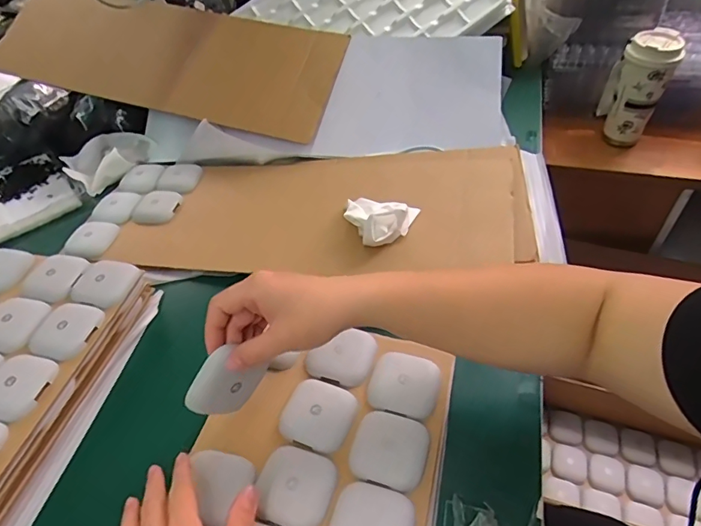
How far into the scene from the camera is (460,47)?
76.5 centimetres

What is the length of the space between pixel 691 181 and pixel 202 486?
90.4 centimetres

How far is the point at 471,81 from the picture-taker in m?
0.785

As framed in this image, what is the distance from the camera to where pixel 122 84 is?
82.0cm

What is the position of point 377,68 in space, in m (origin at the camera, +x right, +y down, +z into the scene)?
(0.046, -0.332, 0.816)

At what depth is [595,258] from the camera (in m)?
0.991

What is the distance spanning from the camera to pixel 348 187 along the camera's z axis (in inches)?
26.30

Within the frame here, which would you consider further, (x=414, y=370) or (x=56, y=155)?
(x=56, y=155)

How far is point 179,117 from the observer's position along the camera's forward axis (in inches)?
32.16

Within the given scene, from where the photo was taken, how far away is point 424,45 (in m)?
0.784

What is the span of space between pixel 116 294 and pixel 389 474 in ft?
1.181

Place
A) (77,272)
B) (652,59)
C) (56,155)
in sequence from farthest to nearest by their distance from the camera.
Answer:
(56,155), (652,59), (77,272)

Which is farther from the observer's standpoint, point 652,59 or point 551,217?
point 652,59

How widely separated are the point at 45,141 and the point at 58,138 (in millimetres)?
23

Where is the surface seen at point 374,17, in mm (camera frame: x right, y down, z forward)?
(43, -430, 834)

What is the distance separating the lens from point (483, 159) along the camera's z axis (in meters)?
0.665

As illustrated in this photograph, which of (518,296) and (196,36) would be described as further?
(196,36)

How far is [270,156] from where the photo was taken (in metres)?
0.759

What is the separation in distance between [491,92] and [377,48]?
0.206 metres

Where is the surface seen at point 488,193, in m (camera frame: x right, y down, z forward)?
(0.178, -0.090, 0.616)

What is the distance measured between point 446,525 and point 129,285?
0.422 meters

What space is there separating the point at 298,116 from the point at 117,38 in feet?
1.032

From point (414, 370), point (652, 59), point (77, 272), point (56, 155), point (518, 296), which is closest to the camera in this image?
point (518, 296)
